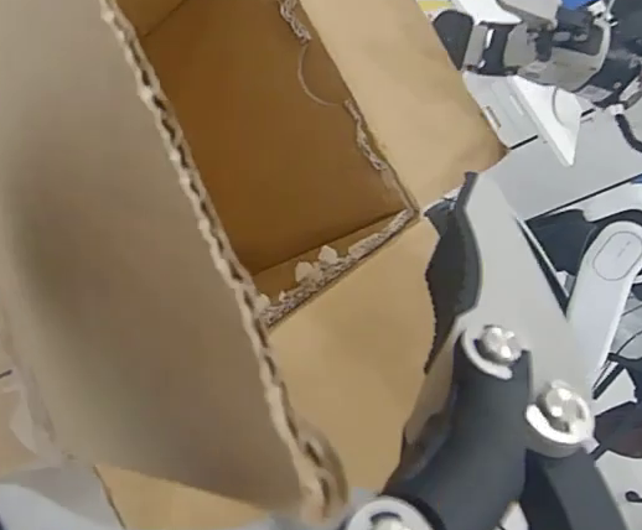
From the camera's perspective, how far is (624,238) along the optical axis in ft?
6.097

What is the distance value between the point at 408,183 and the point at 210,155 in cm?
15.7

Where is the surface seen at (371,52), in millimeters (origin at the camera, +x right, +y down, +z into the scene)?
(40, -157, 440)

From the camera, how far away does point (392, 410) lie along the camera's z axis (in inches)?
11.22

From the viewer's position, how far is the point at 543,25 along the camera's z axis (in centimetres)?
46.4

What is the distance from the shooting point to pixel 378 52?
44.7 cm

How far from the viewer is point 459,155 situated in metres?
0.469

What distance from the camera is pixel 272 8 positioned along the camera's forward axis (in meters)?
0.406

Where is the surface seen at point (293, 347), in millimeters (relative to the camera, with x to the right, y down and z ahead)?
(-11, 33, 254)

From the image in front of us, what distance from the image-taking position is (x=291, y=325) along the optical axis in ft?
0.847

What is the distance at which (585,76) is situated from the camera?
49.4 centimetres

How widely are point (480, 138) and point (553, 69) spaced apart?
0.079 meters

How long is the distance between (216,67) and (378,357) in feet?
0.859

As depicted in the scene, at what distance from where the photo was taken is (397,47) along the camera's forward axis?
1.534 feet

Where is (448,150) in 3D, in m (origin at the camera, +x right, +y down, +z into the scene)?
(0.093, -0.085, 0.462)
